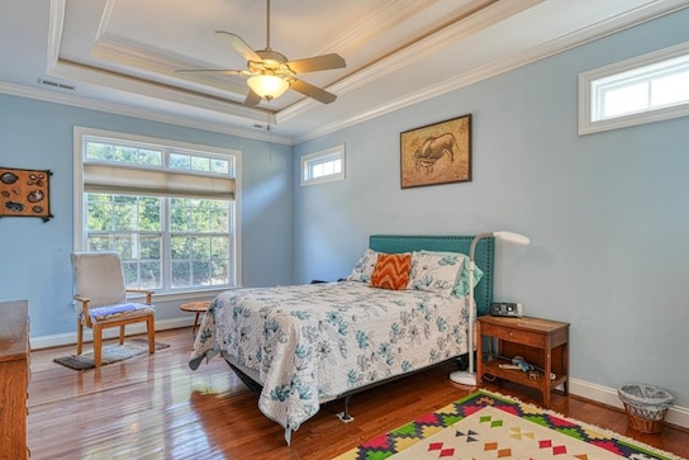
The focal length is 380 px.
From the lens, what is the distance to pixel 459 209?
373cm

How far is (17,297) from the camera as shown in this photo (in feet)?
12.8

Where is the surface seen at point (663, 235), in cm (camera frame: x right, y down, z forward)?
(210, 4, 247)

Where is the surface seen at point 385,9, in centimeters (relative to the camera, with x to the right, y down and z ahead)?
(32, -170, 294)

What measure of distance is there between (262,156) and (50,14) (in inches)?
127

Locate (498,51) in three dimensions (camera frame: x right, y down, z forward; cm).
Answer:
(127, -147, 313)

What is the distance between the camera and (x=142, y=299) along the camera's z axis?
4.63 meters

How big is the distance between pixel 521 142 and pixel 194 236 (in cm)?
412

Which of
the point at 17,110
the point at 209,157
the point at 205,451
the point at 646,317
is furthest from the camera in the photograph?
the point at 209,157

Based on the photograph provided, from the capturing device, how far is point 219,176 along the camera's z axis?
5.31m

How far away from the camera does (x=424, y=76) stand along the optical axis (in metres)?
3.64

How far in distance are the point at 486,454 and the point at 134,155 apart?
15.8 ft

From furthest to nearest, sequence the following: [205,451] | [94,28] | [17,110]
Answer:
[17,110] → [94,28] → [205,451]

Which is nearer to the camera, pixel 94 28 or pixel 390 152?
pixel 94 28

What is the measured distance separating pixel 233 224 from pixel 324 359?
3.57m

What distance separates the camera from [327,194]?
17.7 feet

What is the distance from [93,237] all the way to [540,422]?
4.85 meters

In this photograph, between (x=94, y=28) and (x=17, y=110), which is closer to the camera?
(x=94, y=28)

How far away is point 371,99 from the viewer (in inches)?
168

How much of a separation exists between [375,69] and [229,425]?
3227mm

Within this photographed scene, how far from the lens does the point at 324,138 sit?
544cm

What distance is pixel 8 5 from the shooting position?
2.53 m

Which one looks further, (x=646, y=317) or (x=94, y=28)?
(x=94, y=28)
